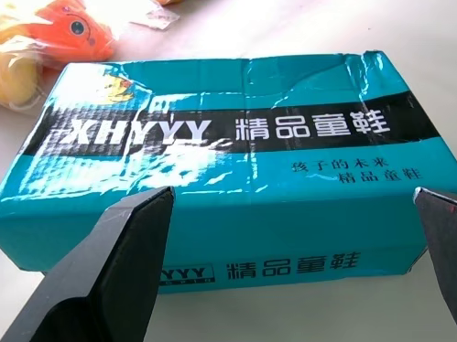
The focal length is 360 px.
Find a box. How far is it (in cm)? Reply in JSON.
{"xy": [248, 171], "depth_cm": 16.3}
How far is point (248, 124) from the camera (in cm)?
18.7
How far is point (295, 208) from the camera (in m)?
0.157
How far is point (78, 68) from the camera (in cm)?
22.3
